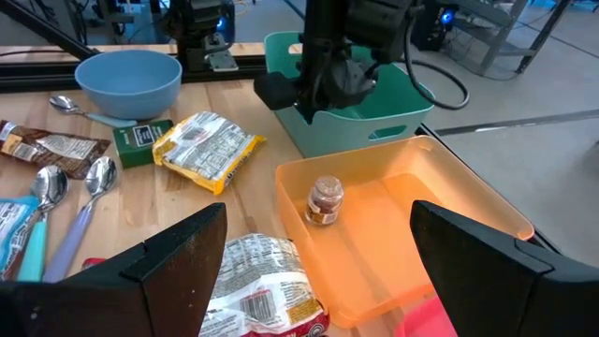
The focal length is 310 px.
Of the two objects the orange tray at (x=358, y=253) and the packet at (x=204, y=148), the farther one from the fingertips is the packet.
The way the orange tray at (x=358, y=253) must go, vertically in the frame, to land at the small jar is up.
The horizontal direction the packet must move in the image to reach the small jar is right.
